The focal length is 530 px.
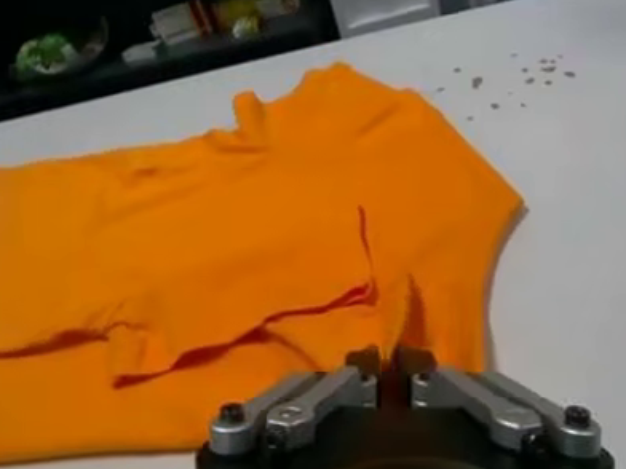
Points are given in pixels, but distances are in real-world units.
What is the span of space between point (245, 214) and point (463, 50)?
25.1cm

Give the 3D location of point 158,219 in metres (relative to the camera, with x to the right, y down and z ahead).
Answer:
(-0.114, -0.011, 0.409)

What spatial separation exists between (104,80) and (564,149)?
1785 millimetres

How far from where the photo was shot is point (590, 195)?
0.939 ft

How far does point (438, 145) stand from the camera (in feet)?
1.17

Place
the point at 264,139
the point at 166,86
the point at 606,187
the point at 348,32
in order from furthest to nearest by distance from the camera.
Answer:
the point at 348,32 → the point at 166,86 → the point at 264,139 → the point at 606,187

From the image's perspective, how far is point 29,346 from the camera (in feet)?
1.13

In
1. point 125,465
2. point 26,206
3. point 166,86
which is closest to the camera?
point 125,465

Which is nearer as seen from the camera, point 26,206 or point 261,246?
point 261,246

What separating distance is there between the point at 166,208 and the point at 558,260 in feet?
0.94

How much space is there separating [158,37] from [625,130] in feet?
5.93

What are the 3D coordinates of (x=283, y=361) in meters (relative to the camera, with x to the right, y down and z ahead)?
(-0.014, 0.065, 0.272)

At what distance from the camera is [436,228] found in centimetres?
29.4

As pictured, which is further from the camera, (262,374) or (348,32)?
(348,32)

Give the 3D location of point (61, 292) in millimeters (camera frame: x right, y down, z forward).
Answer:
(-170, 40, 375)

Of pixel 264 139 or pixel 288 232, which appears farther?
pixel 264 139

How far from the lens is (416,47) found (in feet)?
1.62

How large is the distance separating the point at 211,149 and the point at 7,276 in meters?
0.18

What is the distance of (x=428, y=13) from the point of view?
4.750ft

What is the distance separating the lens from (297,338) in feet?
0.89

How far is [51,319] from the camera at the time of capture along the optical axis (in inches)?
13.95

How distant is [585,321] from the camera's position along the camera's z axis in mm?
231

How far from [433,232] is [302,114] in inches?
7.98
